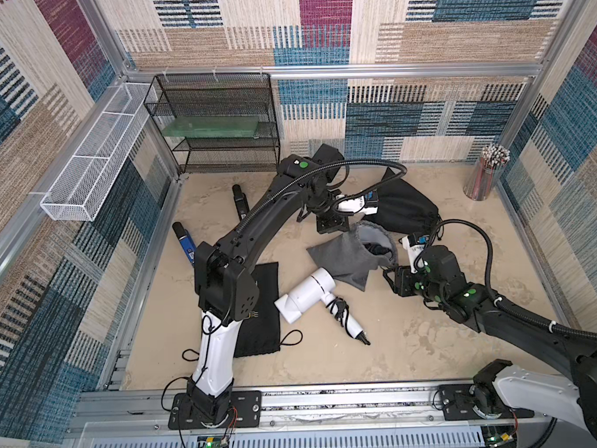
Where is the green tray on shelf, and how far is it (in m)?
(188, 127), 1.006 m
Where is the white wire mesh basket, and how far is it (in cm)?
(80, 189), 72.0 cm
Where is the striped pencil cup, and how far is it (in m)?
(478, 186), 1.088 m
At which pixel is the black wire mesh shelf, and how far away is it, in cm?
(209, 122), 108.9 cm
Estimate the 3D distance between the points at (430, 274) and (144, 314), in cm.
76.7
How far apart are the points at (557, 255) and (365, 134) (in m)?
0.686
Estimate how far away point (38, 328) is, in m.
0.669
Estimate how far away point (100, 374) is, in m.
0.846
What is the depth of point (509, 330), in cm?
55.5
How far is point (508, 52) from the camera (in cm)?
94.5
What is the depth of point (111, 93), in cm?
88.3
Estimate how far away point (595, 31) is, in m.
0.799
